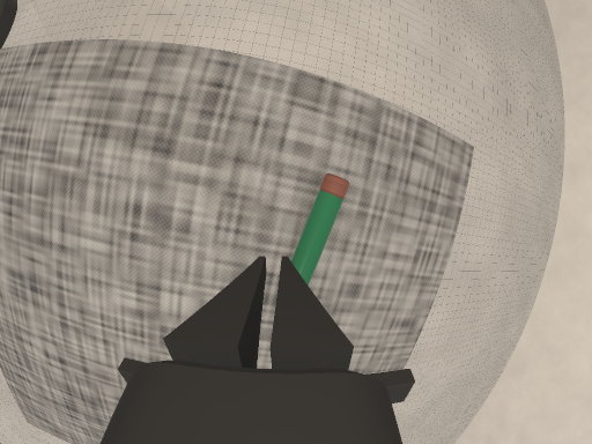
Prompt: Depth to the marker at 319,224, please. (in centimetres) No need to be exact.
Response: 15

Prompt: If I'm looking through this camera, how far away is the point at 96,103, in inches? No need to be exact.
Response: 5

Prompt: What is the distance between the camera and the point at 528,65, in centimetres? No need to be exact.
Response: 19

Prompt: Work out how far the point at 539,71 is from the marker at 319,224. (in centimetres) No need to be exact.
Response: 36

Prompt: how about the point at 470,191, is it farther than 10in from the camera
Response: No.

